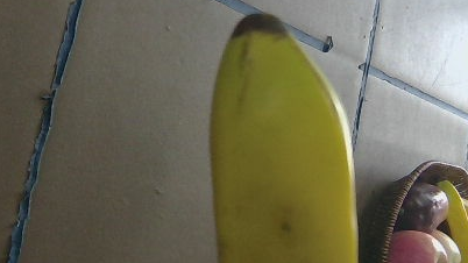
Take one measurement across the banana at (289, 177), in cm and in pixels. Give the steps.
True size ≈ 3.0 cm
Edges: (213, 182), (353, 173)
Size in the image = √((353 - 213)² + (182 - 173)²) = 140 px
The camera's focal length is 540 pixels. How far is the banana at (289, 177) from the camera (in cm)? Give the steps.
Depth = focal length · true size / size in the image = 540 · 3.0 / 140 = 11.6 cm
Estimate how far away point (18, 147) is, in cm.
33.3
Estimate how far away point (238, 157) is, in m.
0.113
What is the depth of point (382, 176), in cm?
69.8
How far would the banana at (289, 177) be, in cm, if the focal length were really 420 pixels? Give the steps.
Depth = focal length · true size / size in the image = 420 · 3.0 / 140 = 9.0 cm
